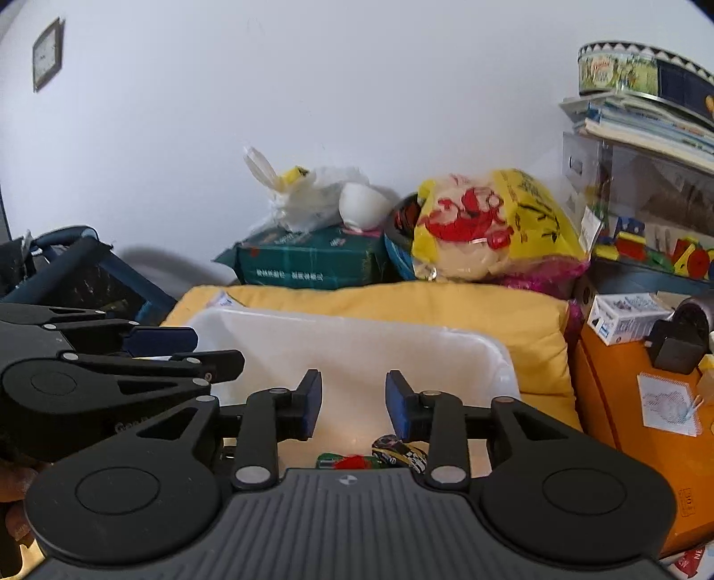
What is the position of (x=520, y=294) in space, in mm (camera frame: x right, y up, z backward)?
(206, 7, -375)

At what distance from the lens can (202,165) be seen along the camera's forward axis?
71.5 centimetres

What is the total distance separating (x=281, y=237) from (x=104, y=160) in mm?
745

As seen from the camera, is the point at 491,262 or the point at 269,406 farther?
the point at 491,262

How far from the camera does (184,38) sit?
54.1 centimetres

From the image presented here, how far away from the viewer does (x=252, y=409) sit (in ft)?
0.29

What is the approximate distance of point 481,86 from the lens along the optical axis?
48.6 cm

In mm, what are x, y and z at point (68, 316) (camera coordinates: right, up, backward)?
(-158, -9, -134)

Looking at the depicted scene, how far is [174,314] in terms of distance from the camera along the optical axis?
498 mm

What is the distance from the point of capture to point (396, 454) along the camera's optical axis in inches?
10.90

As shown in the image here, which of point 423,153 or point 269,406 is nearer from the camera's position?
point 269,406

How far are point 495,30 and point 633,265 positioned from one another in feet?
1.54

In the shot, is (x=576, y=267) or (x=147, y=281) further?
(x=147, y=281)

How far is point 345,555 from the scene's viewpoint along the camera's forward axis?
0.04 meters

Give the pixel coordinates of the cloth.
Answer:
(402, 308)

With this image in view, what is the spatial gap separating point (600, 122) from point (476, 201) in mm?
209

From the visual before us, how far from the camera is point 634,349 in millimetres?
264

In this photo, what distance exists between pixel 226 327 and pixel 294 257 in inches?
11.32
